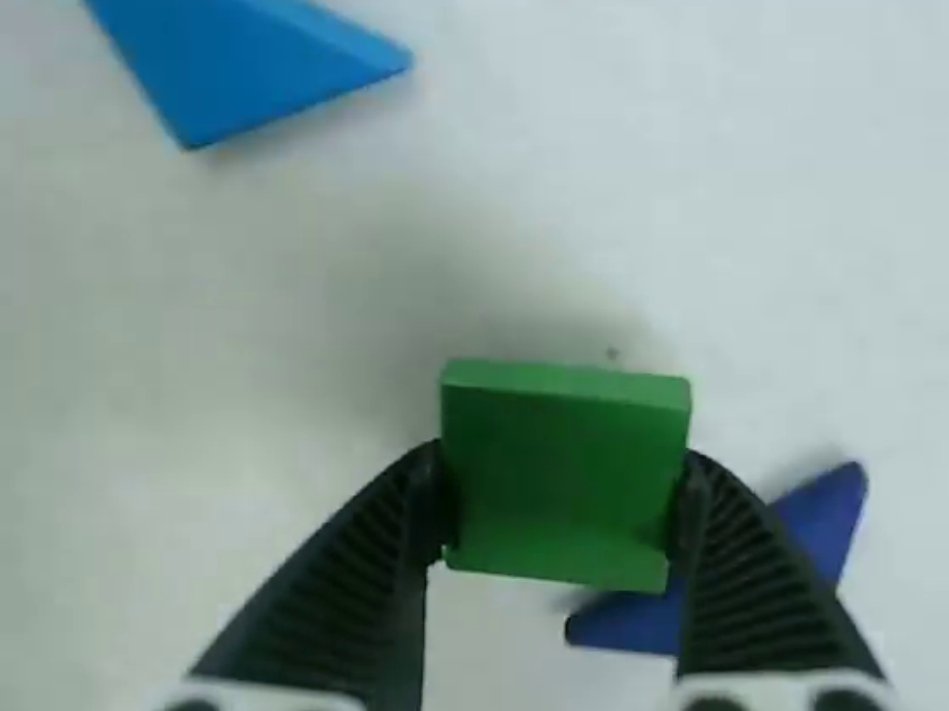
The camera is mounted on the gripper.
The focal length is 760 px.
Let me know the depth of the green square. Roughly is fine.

11 cm

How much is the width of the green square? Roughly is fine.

3 cm

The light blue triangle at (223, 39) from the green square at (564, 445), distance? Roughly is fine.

7 cm

